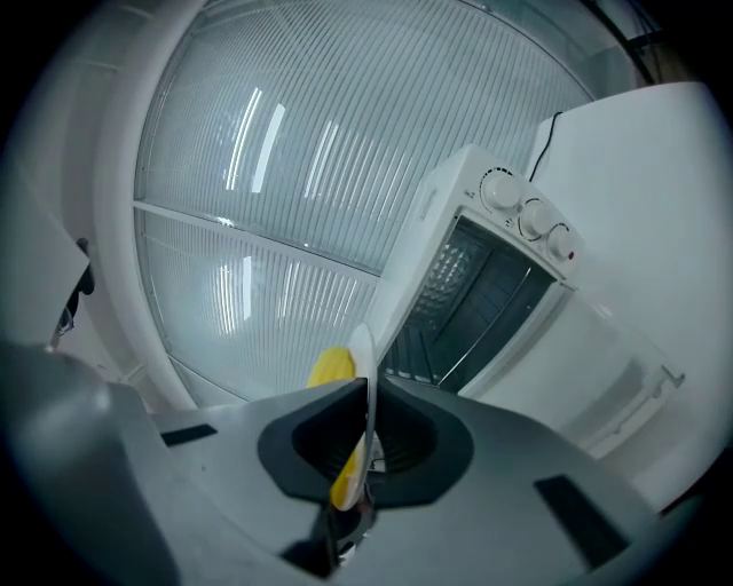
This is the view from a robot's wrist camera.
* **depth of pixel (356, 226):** 17.8 inches
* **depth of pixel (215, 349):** 28.3 inches
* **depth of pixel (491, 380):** 11.5 inches
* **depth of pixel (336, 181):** 15.9 inches
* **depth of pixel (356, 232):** 18.0 inches
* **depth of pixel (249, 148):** 14.2 inches
